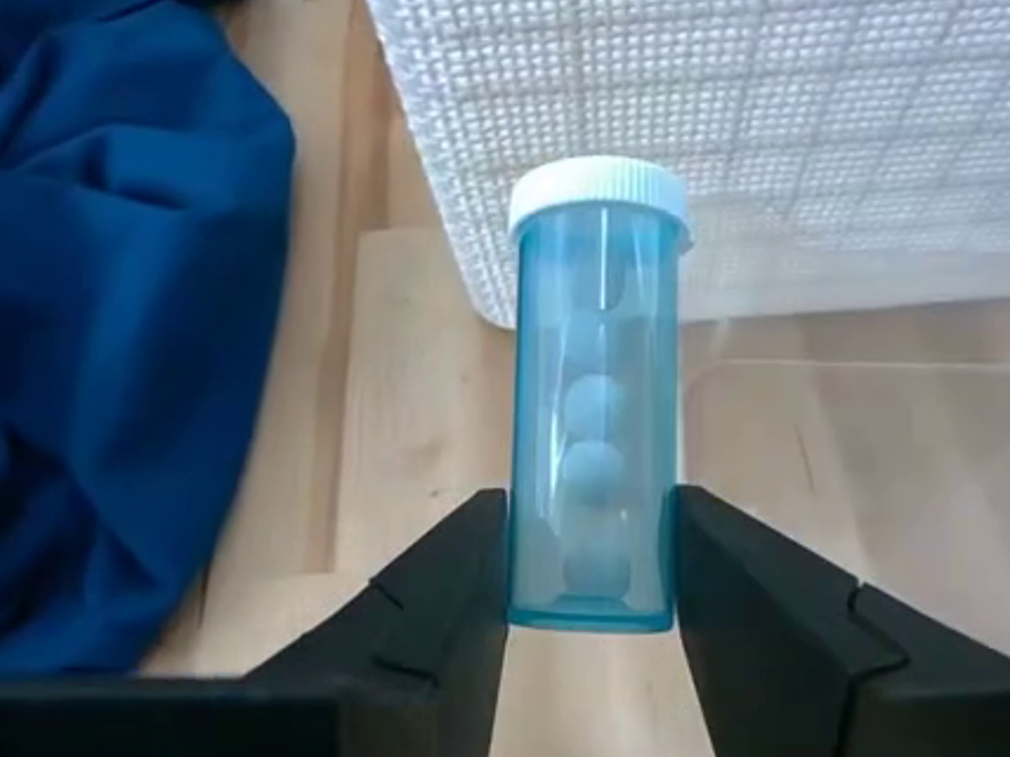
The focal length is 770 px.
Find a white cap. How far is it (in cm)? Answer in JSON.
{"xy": [581, 178], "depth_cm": 10.8}
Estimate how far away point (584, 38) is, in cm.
18.2
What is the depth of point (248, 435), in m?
0.282
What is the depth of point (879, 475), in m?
0.263
